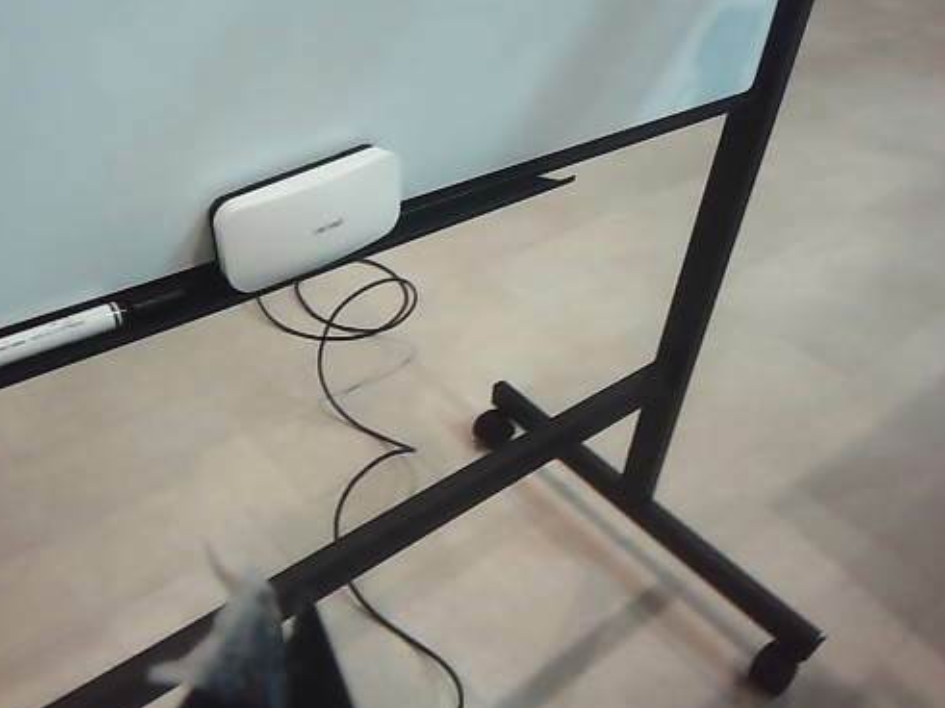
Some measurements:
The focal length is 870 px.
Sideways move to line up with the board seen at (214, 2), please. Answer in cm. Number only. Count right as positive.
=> -7.3
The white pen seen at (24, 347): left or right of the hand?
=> left
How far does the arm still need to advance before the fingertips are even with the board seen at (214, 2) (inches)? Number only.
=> 15.9
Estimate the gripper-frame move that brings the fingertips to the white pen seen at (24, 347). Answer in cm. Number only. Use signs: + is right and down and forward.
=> -17.7, 18.3, 32.7
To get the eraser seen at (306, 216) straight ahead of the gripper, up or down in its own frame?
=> down
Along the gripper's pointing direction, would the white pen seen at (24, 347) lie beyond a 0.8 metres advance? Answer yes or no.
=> no
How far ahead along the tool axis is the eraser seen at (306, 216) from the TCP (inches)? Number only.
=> 16.3
